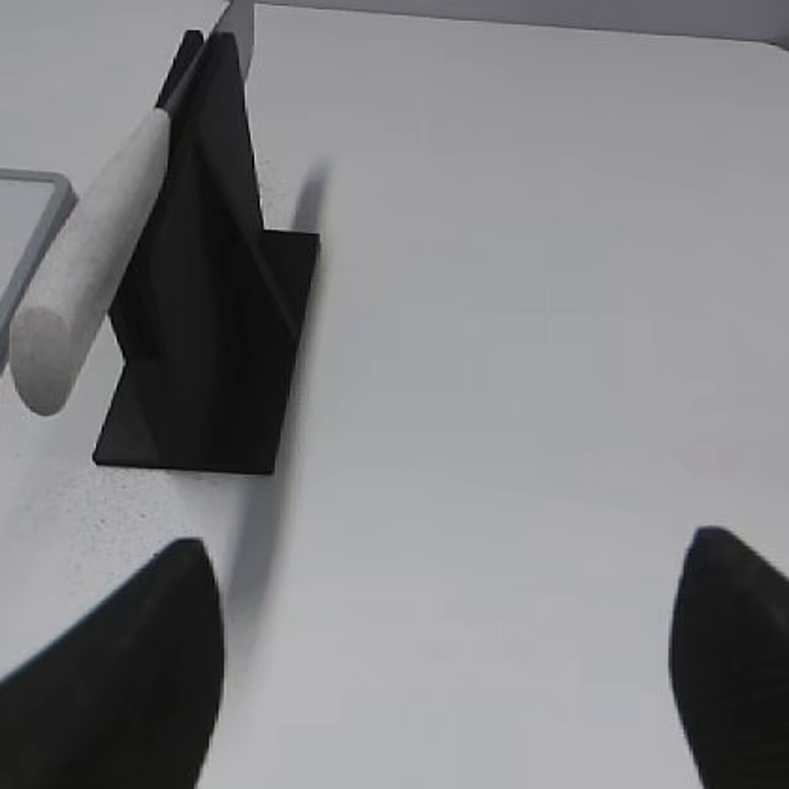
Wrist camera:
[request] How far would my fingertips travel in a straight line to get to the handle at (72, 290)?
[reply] Approx. 19.2 cm.
